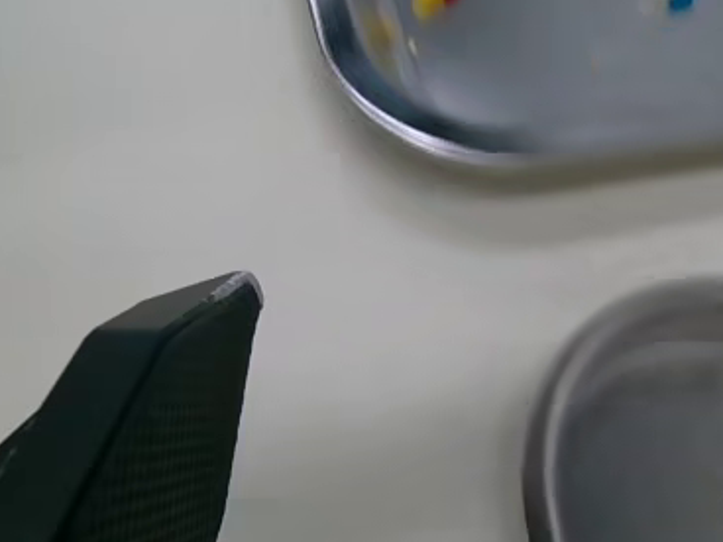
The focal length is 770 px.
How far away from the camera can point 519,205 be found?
7.52 inches

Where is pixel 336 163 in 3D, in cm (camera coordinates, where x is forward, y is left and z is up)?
(19.7, 0.6, 2.7)

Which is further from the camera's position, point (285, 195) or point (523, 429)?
point (285, 195)

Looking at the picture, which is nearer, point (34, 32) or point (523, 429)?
point (523, 429)

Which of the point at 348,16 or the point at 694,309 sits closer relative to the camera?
the point at 694,309

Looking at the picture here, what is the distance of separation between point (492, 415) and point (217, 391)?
0.291ft

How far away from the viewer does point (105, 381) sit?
0.234 ft

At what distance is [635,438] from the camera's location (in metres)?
0.159

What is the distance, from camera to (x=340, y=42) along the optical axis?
19.4cm

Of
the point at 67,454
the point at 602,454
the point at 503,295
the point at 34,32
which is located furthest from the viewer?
the point at 34,32

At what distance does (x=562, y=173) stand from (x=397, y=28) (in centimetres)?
6.7

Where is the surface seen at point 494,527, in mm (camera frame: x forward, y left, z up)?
(151, -26, -51)

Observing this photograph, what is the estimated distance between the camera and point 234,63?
21.2 centimetres

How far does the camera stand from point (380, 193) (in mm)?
192

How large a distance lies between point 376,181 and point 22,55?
100 mm

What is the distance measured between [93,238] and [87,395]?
0.124 meters

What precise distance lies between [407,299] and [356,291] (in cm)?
1.2

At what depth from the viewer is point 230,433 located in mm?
94

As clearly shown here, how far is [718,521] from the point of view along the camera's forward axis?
0.153 metres

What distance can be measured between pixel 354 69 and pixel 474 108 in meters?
0.037

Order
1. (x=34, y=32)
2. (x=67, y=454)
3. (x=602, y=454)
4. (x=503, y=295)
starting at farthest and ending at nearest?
(x=34, y=32) → (x=503, y=295) → (x=602, y=454) → (x=67, y=454)

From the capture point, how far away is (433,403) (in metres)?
0.165

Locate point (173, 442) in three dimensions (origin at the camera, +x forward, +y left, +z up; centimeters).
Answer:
(7.6, 1.7, -1.6)
